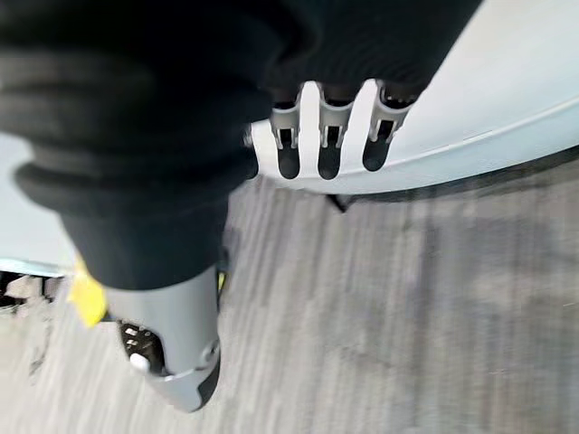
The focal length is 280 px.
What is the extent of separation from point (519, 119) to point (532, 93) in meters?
0.029

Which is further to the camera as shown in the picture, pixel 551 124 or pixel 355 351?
pixel 355 351

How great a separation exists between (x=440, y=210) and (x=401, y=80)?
0.687 m

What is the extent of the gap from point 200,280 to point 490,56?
0.409 metres

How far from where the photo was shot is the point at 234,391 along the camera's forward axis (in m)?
0.920

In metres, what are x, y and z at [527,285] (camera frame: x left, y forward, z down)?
(-0.464, 0.524, 0.103)

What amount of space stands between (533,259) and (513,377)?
0.713ft

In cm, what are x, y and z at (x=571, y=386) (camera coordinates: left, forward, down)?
(-48.2, 45.2, 25.7)

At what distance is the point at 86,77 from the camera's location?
1.61 inches

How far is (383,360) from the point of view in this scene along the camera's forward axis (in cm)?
65.3

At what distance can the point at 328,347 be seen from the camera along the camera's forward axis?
748mm

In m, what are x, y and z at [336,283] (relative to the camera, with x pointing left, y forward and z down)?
(-0.166, 0.785, 0.149)

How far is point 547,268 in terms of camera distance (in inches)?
20.15

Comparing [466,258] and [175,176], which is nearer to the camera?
[175,176]

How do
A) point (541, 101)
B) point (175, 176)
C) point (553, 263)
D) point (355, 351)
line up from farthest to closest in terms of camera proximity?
point (355, 351) → point (553, 263) → point (541, 101) → point (175, 176)

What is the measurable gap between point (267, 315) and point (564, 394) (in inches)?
26.75

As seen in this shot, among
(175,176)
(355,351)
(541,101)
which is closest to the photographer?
(175,176)

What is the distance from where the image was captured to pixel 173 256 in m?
0.057

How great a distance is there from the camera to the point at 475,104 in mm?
328

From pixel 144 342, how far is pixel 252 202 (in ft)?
3.511

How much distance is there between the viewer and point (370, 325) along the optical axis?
0.693 metres

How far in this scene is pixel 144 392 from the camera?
49.27 inches

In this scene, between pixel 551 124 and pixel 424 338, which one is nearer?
pixel 551 124
